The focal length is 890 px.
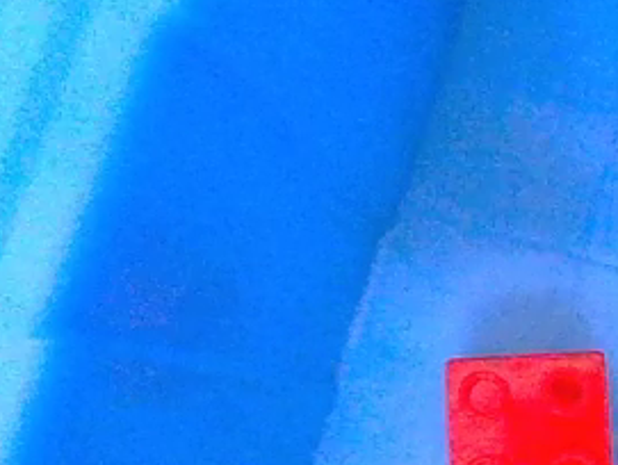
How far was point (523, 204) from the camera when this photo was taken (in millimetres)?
196

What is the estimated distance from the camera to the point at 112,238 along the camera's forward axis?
106 millimetres

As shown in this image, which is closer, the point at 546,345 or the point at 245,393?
the point at 245,393

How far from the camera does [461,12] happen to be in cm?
20.9

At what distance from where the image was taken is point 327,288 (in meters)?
0.178

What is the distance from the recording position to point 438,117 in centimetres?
20.6

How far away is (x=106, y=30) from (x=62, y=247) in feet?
0.081

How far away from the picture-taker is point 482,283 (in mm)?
195

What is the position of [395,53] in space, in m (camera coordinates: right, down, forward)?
(0.017, -0.035, 0.177)

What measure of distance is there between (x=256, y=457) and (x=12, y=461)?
72 millimetres

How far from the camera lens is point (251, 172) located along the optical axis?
0.439ft

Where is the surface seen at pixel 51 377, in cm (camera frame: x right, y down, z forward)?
(-2.8, 1.6, 10.2)

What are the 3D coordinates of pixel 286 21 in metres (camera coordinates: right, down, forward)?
(-0.003, -0.030, 0.131)

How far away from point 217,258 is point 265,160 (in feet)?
0.055

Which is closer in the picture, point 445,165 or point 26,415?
point 26,415

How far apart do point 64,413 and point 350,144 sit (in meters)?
0.079

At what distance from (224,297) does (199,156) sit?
2.6 centimetres

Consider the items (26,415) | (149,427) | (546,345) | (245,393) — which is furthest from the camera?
(546,345)

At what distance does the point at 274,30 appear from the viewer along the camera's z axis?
0.423 feet

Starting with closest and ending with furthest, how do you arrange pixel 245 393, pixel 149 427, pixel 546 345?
1. pixel 149 427
2. pixel 245 393
3. pixel 546 345

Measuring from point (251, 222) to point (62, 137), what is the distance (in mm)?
40

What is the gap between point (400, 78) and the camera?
182 mm
